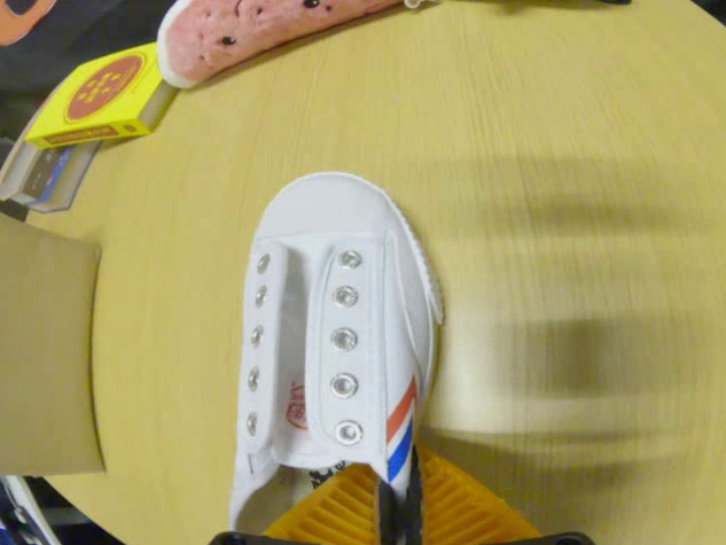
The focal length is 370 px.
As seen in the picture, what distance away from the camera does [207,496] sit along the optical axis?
7.13 inches

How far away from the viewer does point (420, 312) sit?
0.476ft

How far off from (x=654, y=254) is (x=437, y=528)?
0.536 feet

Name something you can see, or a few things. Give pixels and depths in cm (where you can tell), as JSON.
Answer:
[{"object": "wooden table", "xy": [643, 213], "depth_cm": 14.4}, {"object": "storage box", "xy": [25, 340]}, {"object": "yellow box", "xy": [106, 96]}, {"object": "white canvas shoe", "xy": [334, 329], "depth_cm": 13.9}]

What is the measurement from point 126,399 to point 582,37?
1.625 ft

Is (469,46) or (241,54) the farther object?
(241,54)

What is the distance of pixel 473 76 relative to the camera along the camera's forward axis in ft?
0.703

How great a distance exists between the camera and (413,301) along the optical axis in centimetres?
14.6

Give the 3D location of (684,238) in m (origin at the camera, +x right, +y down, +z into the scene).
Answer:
(0.158, -0.023, 0.131)

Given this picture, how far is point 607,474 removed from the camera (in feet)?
0.363

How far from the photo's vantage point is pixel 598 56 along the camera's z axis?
18.6 cm

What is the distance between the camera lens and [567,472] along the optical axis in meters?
0.119

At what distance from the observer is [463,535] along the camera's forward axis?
0.073 metres

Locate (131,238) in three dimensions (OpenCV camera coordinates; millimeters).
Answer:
(-221, -39, 298)

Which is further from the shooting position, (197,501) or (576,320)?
(197,501)

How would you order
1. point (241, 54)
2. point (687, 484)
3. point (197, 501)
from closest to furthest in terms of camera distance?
point (687, 484) → point (197, 501) → point (241, 54)

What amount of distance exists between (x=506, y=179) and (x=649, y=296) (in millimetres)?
100

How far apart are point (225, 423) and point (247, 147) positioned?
228mm
